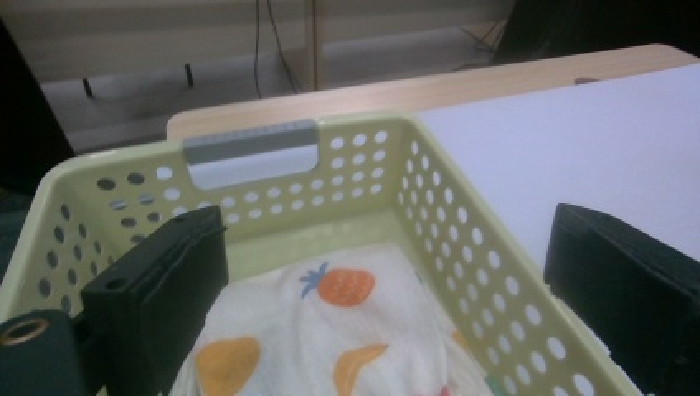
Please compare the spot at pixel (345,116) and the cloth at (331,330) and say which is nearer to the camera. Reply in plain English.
Between the spot at pixel (345,116) and the cloth at (331,330), the one that comes first in depth is the cloth at (331,330).
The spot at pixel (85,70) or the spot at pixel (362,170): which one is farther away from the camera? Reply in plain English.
Out of the spot at pixel (85,70) and the spot at pixel (362,170), the one further from the camera is the spot at pixel (85,70).
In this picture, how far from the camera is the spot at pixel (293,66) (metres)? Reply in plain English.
The photo places the spot at pixel (293,66) at a depth of 1.549 meters.
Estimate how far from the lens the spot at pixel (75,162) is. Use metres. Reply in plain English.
The distance from the camera to the spot at pixel (75,162) is 0.187 meters.
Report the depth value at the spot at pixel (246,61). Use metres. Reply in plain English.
The spot at pixel (246,61) is at a depth of 1.704 meters.
